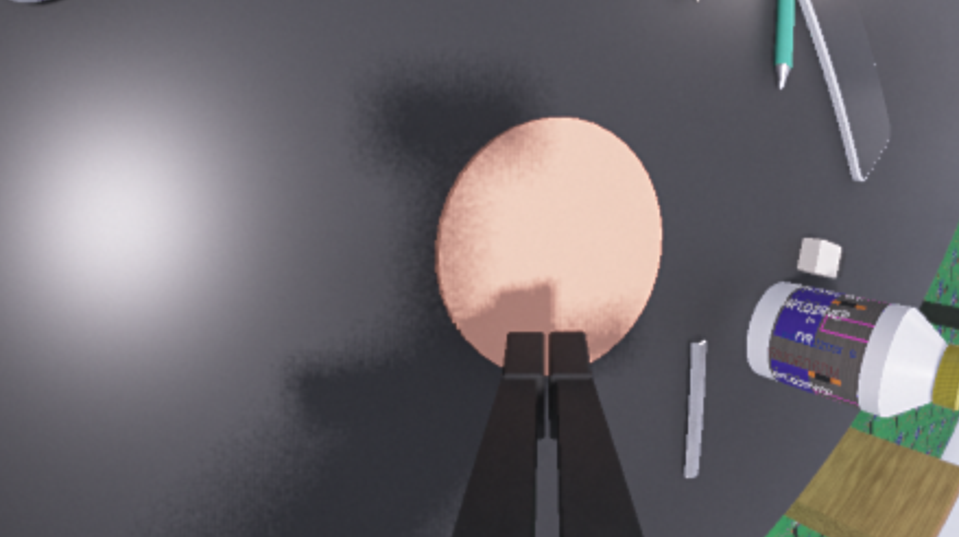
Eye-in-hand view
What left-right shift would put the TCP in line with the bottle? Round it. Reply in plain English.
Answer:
15 centimeters to the right to line up with the bottle.
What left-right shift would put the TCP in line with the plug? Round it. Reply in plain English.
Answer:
16 centimeters to the right to line up with the plug.
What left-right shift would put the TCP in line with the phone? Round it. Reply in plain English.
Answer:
20 centimeters to the right to line up with the phone.
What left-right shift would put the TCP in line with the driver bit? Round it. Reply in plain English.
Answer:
7 centimeters to the right to line up with the driver bit.
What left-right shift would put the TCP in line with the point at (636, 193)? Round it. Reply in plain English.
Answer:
4 centimeters to the right to line up with the point at (636, 193).
